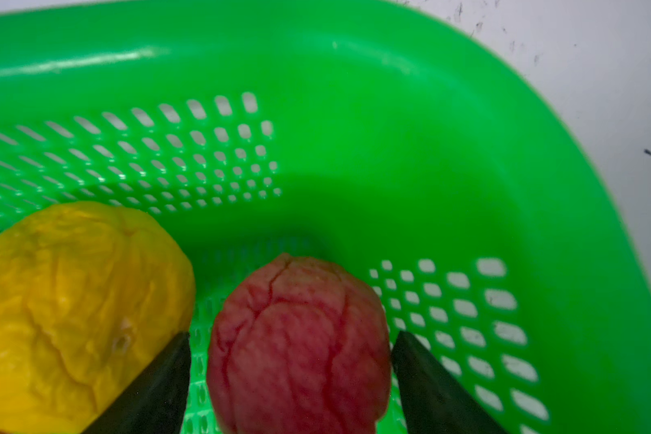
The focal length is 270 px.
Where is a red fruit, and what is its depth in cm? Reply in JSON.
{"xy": [298, 352], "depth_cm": 7.5}
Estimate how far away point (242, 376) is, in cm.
7.6
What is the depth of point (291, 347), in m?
0.08
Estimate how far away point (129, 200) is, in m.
0.12
